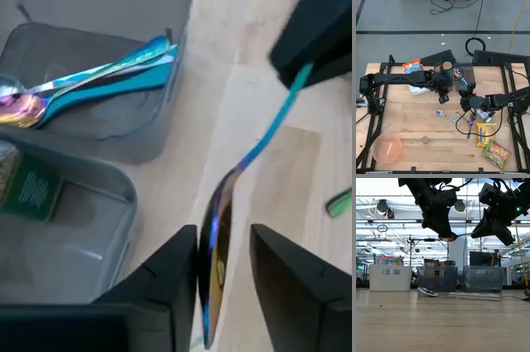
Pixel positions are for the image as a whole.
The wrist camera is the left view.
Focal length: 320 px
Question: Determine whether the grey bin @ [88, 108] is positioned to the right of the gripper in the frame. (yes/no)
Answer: No.

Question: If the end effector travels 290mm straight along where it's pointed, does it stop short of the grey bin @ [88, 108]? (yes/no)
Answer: No.

